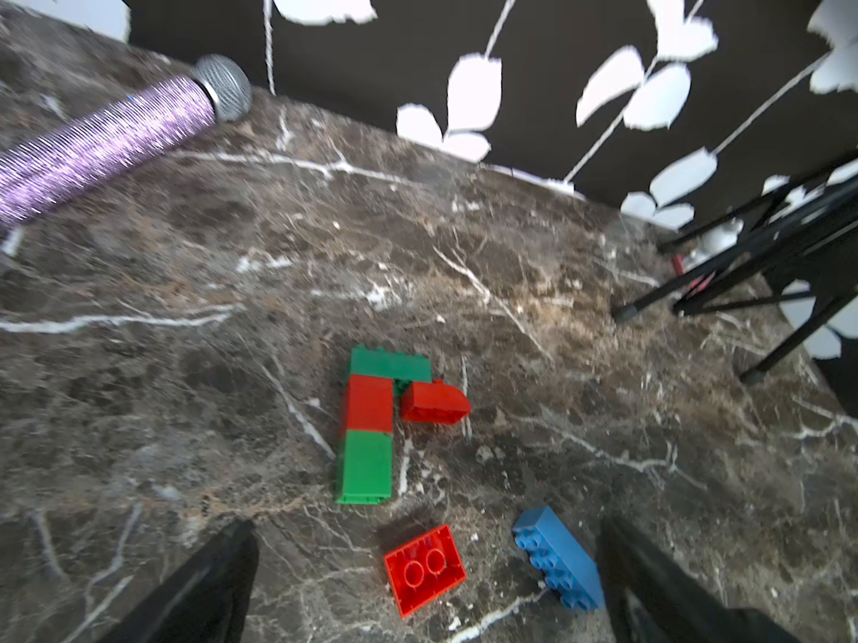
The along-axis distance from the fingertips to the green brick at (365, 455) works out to 11.9cm.
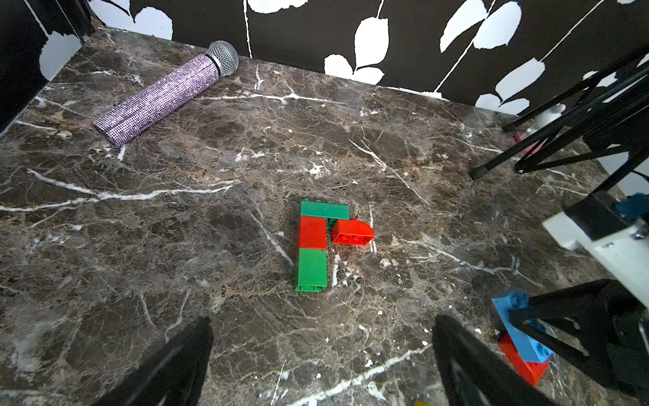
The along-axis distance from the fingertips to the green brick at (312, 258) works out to 13.6cm.
